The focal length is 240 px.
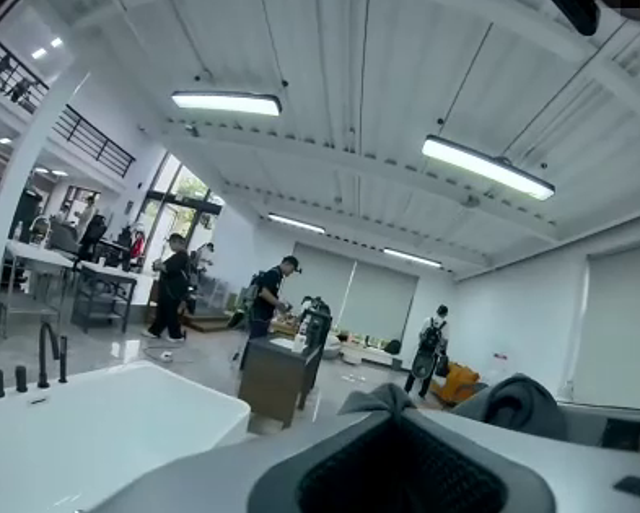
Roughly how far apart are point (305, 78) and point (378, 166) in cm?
118.4

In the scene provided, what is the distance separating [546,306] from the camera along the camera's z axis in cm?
226.0

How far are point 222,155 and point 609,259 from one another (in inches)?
217.99

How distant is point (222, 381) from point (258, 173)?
319.2 centimetres

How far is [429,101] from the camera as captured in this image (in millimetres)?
1698

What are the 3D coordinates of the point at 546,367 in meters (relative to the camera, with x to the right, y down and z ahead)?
(2.605, 1.297, 1.912)

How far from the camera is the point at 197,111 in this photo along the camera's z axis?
117.92 inches

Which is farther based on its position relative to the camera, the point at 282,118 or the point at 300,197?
the point at 300,197

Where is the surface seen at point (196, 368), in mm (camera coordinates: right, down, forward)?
(-1570, 1304, 2843)

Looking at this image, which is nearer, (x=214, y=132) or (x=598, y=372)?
(x=598, y=372)

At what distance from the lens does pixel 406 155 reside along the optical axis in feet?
8.021

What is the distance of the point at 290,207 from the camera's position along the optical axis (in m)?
4.808

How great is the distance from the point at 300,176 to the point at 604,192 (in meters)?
3.884

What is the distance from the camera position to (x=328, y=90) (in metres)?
2.038

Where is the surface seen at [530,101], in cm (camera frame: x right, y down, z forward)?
(136.6, -117.2, 119.6)

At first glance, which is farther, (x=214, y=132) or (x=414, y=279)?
(x=414, y=279)

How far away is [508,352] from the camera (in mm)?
2701

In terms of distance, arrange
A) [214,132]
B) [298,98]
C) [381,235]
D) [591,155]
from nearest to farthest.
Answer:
[591,155], [298,98], [214,132], [381,235]

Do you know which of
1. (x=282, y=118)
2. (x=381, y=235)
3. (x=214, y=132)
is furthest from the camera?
(x=381, y=235)

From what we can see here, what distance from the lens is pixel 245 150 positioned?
11.927ft

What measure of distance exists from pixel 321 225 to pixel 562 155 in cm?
407.6

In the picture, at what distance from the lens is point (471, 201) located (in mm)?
2099

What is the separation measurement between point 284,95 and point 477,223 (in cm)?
292.8
